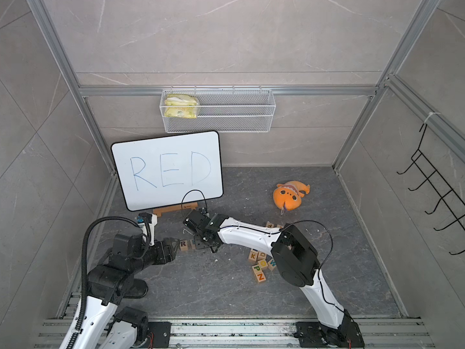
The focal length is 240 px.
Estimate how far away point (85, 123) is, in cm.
102.8
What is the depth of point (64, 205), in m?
0.876
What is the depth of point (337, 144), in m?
1.169
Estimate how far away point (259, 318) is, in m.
0.792
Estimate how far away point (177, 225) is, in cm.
101.7
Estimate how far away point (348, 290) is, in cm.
84.0
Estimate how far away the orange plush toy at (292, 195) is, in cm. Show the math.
Edge pixels: (290, 181), (294, 209)
Actual size ~ 13.0 cm
Size in pixels = sqrt((294 - 290)**2 + (209 - 181)**2) = 28 px
Depth = focal length * actual size / size in pixels = 240 * 13.0 / 28 = 111.4 cm
